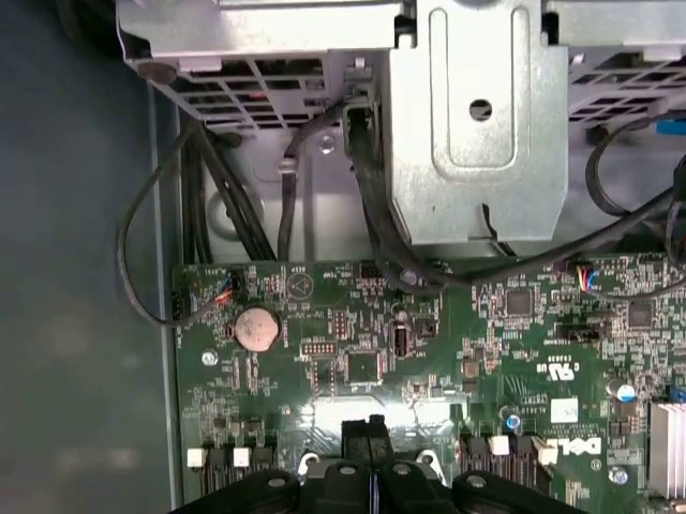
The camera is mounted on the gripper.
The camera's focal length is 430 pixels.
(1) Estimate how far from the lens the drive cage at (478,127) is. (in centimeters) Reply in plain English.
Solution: From the viewpoint of this photo, the drive cage at (478,127) is 11.4 cm away.
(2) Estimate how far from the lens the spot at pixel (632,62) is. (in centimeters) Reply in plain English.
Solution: From the viewpoint of this photo, the spot at pixel (632,62) is 13.0 cm away.
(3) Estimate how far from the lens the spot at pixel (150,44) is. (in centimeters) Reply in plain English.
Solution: From the viewpoint of this photo, the spot at pixel (150,44) is 11.6 cm away.
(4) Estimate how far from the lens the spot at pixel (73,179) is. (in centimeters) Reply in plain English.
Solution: From the viewpoint of this photo, the spot at pixel (73,179) is 13.3 cm away.
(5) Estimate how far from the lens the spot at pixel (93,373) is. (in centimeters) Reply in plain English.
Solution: From the viewpoint of this photo, the spot at pixel (93,373) is 14.1 cm away.
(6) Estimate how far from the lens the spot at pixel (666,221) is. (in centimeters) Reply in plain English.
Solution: From the viewpoint of this photo, the spot at pixel (666,221) is 19.3 cm away.
